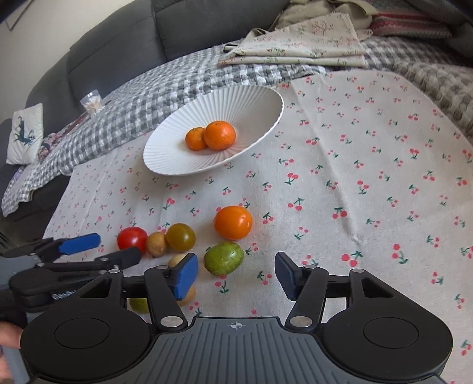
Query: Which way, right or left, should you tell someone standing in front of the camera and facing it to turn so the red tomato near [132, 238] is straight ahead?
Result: right
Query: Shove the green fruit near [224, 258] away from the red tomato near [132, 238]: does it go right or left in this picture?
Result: right
